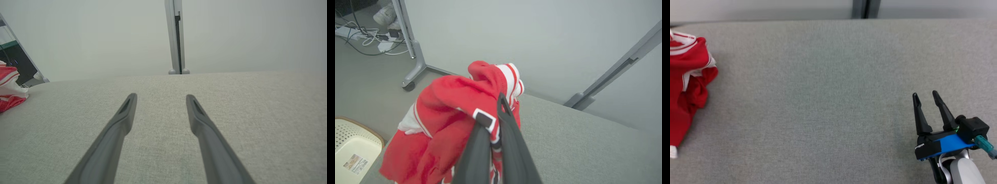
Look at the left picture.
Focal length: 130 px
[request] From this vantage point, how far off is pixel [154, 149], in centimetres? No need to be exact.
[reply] 17 centimetres.
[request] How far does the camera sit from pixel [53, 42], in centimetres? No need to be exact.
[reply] 72 centimetres.
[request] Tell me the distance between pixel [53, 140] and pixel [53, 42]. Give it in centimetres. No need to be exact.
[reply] 78 centimetres.
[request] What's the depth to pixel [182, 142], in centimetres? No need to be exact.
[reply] 18 centimetres.
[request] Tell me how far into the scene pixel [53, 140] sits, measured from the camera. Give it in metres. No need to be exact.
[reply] 0.21 metres.
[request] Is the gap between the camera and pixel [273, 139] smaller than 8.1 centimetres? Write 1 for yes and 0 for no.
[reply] 0
